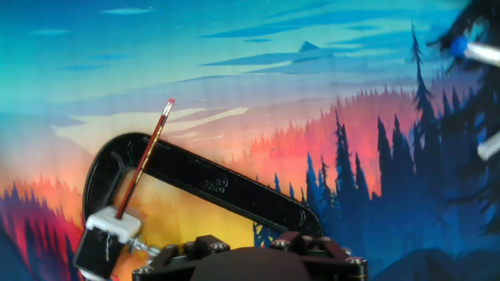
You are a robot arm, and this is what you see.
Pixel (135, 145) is two centimetres above the work surface.
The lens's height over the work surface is forty-four centimetres.
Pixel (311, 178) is zero centimetres above the work surface.
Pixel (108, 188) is two centimetres above the work surface.
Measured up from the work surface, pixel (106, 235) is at nine centimetres.
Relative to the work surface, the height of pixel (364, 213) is zero centimetres.
